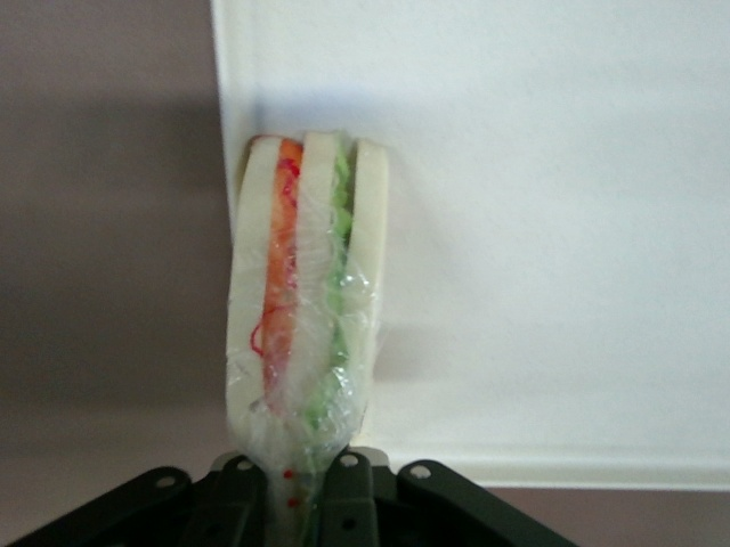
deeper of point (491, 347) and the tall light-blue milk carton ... Not in the image
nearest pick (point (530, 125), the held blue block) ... Not in this picture
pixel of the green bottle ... Green bottle not found
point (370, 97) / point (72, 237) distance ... 14 centimetres
